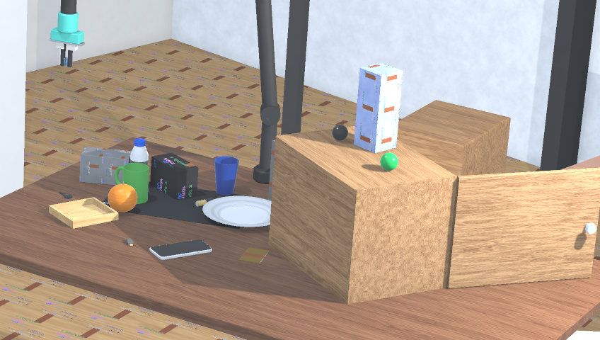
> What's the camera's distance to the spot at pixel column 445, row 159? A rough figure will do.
Approximately 21 ft
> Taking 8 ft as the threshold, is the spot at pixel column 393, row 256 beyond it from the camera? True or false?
True
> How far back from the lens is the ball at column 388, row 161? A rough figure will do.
Approximately 16 ft
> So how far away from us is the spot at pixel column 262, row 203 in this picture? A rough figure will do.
Approximately 17 ft
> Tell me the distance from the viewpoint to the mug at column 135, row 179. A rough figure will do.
Approximately 17 ft
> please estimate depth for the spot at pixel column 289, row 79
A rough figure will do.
Approximately 22 ft
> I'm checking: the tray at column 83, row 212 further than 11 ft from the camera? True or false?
True
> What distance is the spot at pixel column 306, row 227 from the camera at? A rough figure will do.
Approximately 16 ft
